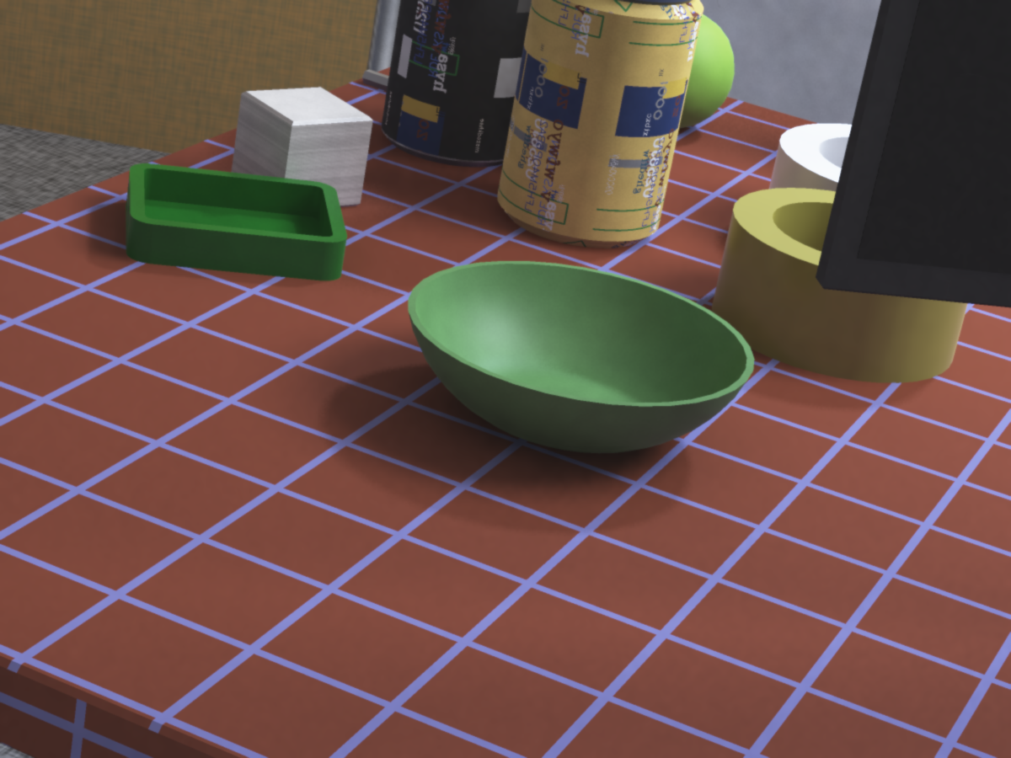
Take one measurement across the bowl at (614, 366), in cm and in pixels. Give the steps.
Actual span: about 12.6 cm
Endpoints: (411, 325), (737, 392)
Span in the image = sqrt((737 - 411)^2 + (392 - 325)^2) = 333 px
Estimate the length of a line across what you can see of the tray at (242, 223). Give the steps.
Actual span: about 9.6 cm
Endpoints: (126, 211), (346, 234)
Span in the image = sqrt((346 - 126)^2 + (234 - 211)^2) = 221 px
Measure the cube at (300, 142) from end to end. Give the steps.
Actual span: about 6.3 cm
Endpoints: (237, 133), (367, 152)
Span in the image = sqrt((367 - 237)^2 + (152 - 133)^2) = 131 px
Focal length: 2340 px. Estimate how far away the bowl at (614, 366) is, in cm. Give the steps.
Depth = focal length * actual span / span in the image = 2340 * 12.6 / 333 = 88.5 cm
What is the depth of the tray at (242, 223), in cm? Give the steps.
Depth = focal length * actual span / span in the image = 2340 * 9.6 / 221 = 101.6 cm
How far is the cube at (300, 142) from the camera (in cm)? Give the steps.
Depth = focal length * actual span / span in the image = 2340 * 6.3 / 131 = 112.5 cm
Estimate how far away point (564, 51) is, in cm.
108.0
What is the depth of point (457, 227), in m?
1.112
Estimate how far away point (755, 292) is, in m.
1.027
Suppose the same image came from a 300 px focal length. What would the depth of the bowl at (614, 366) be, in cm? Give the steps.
Depth = focal length * actual span / span in the image = 300 * 12.6 / 333 = 11.4 cm
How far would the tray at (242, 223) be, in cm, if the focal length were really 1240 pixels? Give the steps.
Depth = focal length * actual span / span in the image = 1240 * 9.6 / 221 = 53.9 cm
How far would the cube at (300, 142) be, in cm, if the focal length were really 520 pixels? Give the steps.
Depth = focal length * actual span / span in the image = 520 * 6.3 / 131 = 25.0 cm
